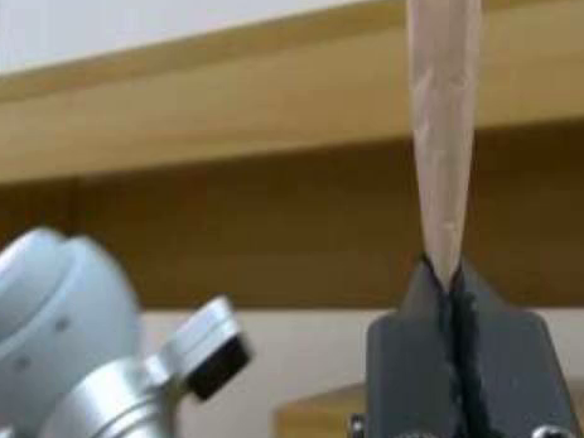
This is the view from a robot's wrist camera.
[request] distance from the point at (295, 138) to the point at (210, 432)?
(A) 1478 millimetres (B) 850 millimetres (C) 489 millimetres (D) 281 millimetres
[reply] (B) 850 millimetres
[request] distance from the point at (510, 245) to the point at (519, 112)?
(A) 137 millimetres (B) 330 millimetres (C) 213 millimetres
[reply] (B) 330 millimetres
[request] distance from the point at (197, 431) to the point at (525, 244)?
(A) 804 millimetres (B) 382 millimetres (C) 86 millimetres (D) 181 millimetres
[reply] (A) 804 millimetres
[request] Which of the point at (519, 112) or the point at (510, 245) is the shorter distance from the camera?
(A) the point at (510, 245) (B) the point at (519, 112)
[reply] (B) the point at (519, 112)
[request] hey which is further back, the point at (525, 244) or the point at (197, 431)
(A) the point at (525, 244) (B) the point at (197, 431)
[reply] (B) the point at (197, 431)
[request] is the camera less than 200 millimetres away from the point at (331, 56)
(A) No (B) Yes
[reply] (A) No
